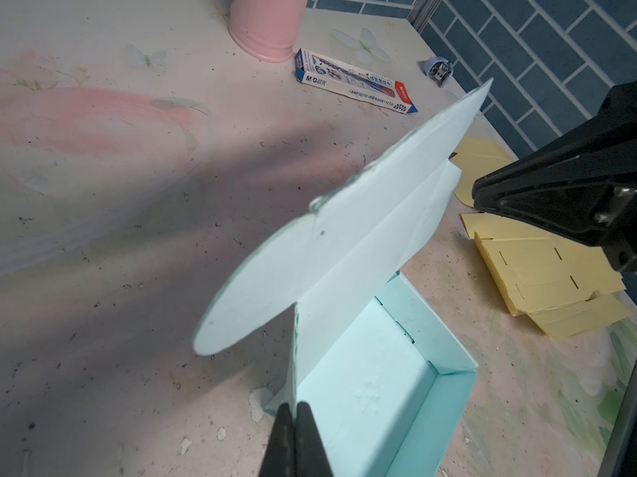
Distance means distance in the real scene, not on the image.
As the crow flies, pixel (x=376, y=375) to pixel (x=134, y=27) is 44 centimetres.
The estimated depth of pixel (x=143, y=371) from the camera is 17 centimetres.
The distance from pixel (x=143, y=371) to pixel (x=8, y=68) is 28 centimetres.
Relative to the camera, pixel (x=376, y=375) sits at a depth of 24 centimetres.
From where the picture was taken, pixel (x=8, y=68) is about 22 centimetres away.
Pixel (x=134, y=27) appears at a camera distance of 30 centimetres.
